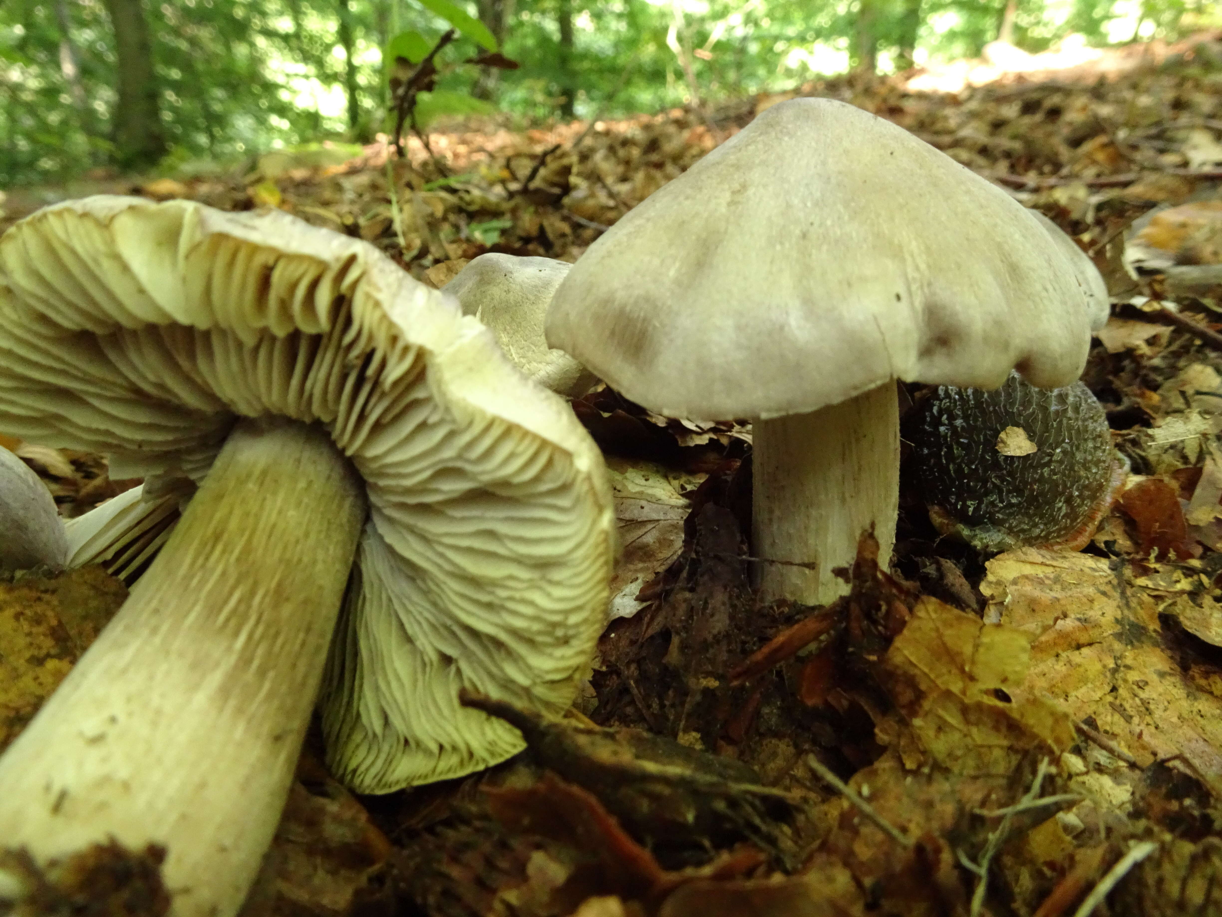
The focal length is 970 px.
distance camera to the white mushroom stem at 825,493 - 0.173 m
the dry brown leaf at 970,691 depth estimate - 0.147 m
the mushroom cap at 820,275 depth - 0.138 m
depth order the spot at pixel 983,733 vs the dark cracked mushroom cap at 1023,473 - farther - the dark cracked mushroom cap at 1023,473
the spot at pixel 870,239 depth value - 0.141 m
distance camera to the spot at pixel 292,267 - 0.120 m
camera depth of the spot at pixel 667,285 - 0.144 m
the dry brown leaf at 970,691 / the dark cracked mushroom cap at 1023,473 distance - 0.066 m
